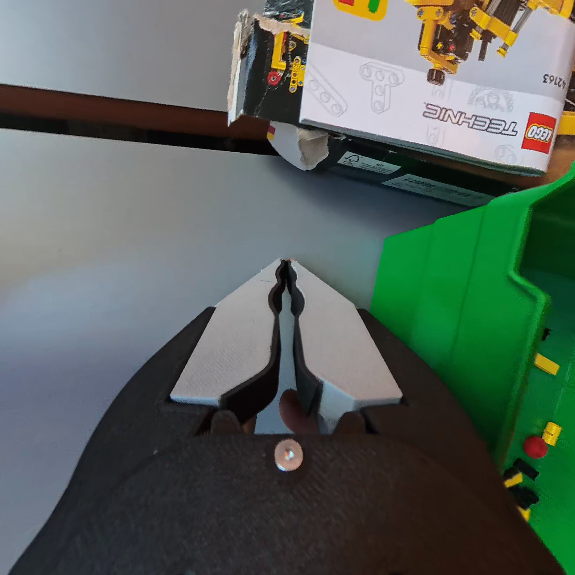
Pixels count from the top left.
- Camera-to-spot at pixel (461, 244) range?
- 94 millimetres
- Is the spot at pixel (353, 167) or is the green parts tray seen at (469, 294) the farther one from the camera?
- the spot at pixel (353, 167)
- Looking at this photo, what's the depth of the torn lego box seen at (422, 72)?
- 99 millimetres
- How much distance separates the camera from the spot at pixel (266, 233)?
- 148 millimetres
- Please tell me whether the spot at pixel (13, 8) or the spot at pixel (551, 564) is farther from the camera.
- the spot at pixel (13, 8)
- What is the depth value of the spot at pixel (20, 230)?
- 126 millimetres
